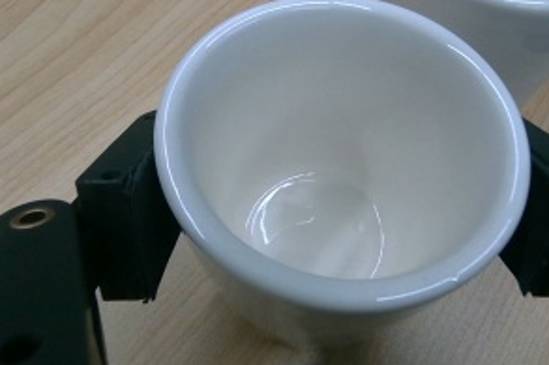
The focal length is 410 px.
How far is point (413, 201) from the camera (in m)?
0.102
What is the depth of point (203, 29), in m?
0.179
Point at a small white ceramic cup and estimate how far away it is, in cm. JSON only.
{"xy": [341, 145], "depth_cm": 11.2}
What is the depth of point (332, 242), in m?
0.114
